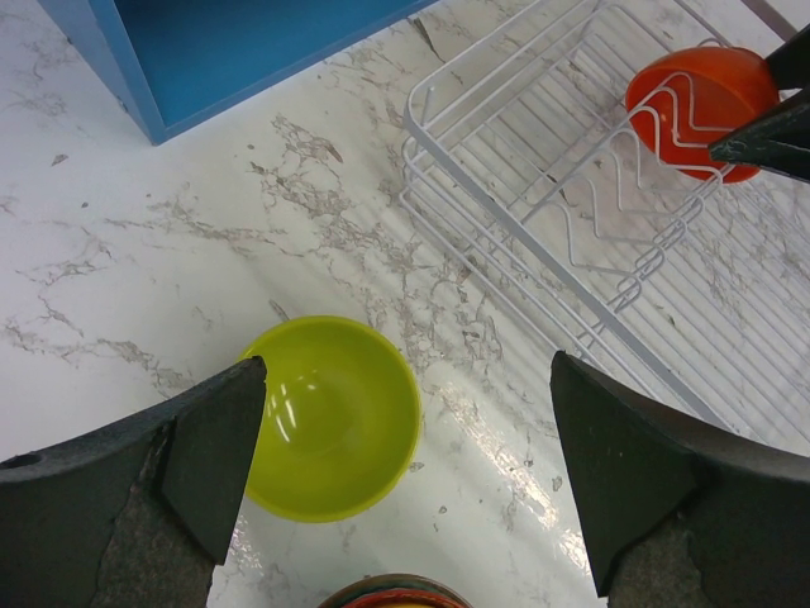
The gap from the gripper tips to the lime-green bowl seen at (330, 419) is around 7.2 inches.
